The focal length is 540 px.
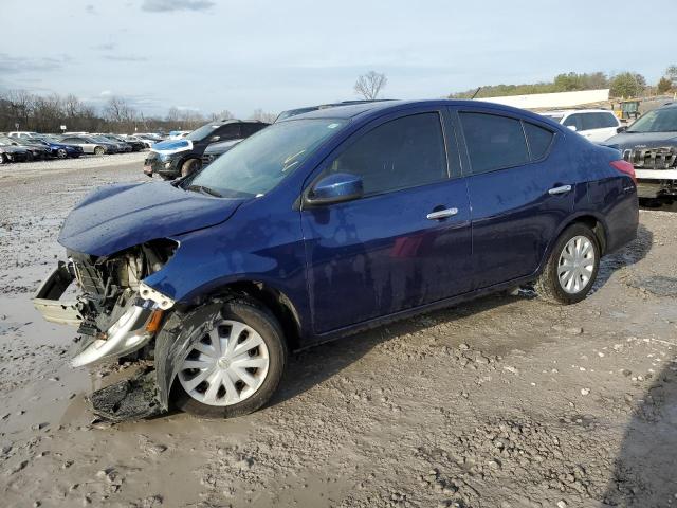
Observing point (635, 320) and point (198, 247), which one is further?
point (635, 320)

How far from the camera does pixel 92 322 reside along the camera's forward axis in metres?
3.26

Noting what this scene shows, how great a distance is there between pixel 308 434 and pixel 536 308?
258 centimetres

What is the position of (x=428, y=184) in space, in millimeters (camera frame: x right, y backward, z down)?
(622, -3693, -476)

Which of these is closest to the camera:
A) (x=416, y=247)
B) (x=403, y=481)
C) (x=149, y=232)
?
(x=403, y=481)

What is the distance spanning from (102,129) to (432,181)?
3308 inches

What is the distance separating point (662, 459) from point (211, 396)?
7.76 ft

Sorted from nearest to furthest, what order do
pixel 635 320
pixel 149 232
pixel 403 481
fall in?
pixel 403 481 < pixel 149 232 < pixel 635 320

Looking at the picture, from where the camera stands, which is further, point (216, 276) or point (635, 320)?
point (635, 320)

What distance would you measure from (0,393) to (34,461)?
3.06 ft

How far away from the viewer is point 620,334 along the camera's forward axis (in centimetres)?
405

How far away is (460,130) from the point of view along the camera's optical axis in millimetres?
3957

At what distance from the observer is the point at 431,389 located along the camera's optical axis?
3373 millimetres

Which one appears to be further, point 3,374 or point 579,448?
point 3,374

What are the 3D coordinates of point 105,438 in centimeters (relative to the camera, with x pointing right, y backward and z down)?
(-130, -300, 103)

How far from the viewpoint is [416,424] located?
3012 millimetres

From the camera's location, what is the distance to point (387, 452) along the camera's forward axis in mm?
2785

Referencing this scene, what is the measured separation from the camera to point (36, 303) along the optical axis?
350 cm

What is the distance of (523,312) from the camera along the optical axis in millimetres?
4578

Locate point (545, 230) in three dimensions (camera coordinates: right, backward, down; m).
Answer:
(1.64, -4.27, -0.19)

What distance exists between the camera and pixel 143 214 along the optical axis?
3.26 m

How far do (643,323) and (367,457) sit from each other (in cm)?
274

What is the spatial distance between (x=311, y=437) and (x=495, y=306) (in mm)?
2413
